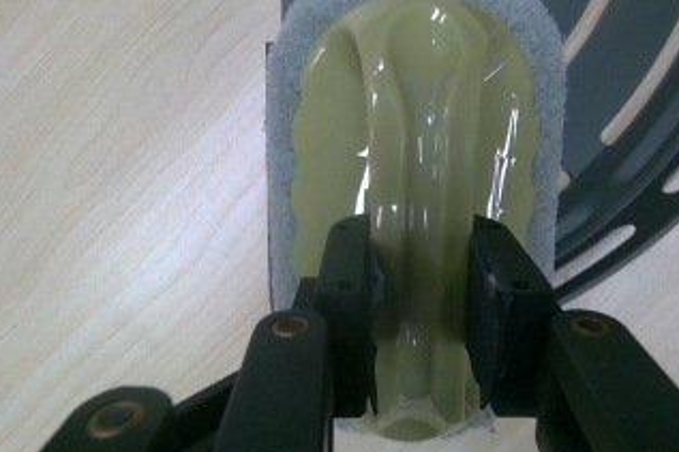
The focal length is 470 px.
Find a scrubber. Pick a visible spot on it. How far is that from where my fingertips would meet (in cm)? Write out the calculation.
Where the fingertips would meet: at (410, 253), depth: about 11.4 cm
Scrubber: at (416, 76), depth: about 9.0 cm
Ahead = object depth - fingertip depth = 9.0 - 11.4 = -2.4 cm
Right of the fingertips: about -0.1 cm
Down from the fingertips: about -3.6 cm
Straight-line distance = sqrt(ahead^2 + right^2 + down^2) = sqrt((-2.4)^2 + (-0.1)^2 + (-3.6)^2) = 4.3 cm
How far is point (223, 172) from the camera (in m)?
0.21
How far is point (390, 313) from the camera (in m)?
0.10
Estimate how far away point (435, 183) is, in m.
0.09
